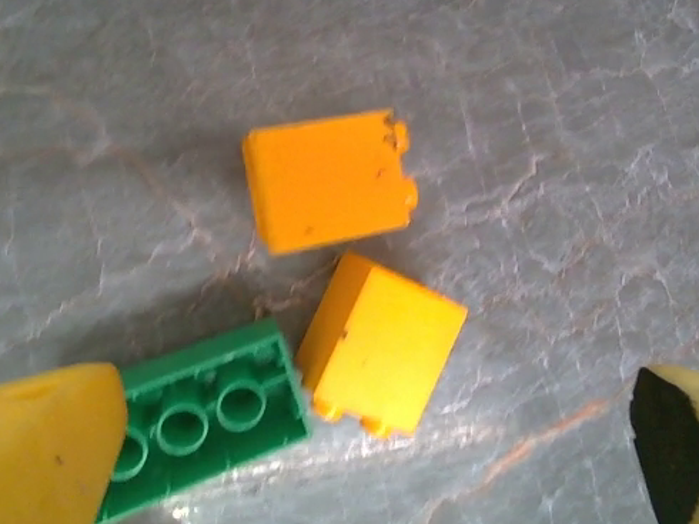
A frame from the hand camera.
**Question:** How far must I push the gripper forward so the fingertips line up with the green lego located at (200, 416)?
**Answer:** 4 centimetres ahead.

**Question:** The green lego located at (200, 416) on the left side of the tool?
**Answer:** yes

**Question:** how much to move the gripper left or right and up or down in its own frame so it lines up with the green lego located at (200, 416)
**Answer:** It's 5 centimetres to the left and 5 centimetres down in the gripper's frame.

